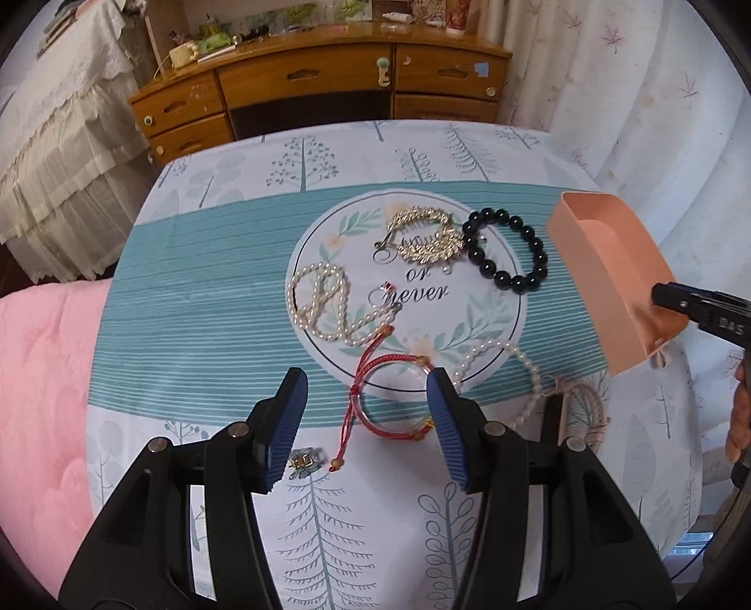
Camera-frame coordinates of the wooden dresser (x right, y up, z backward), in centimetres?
(-12.7, 61.3, -62.2)
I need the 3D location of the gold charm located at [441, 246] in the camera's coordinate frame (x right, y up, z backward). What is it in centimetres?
(6.2, 4.1, -23.4)
